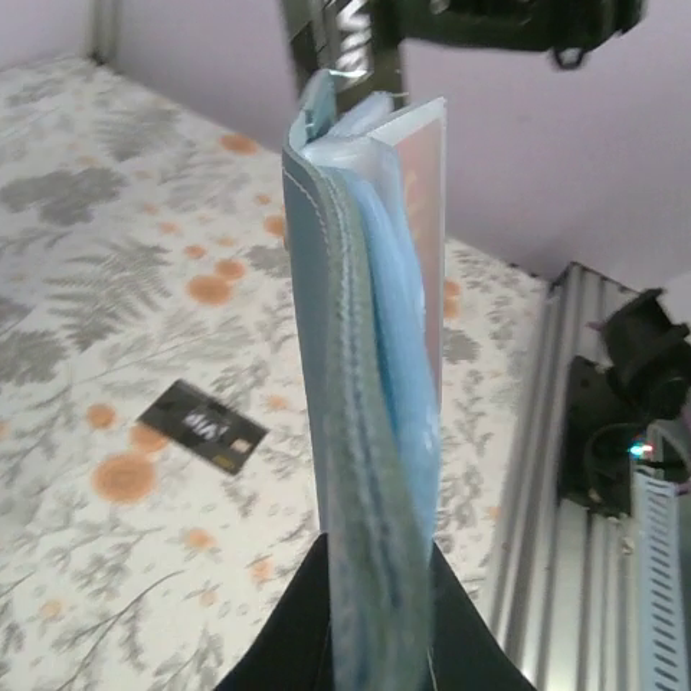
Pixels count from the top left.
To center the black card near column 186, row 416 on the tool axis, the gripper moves 144 mm to the left and 181 mm down.
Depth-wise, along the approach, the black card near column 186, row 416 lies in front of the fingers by 337 mm.
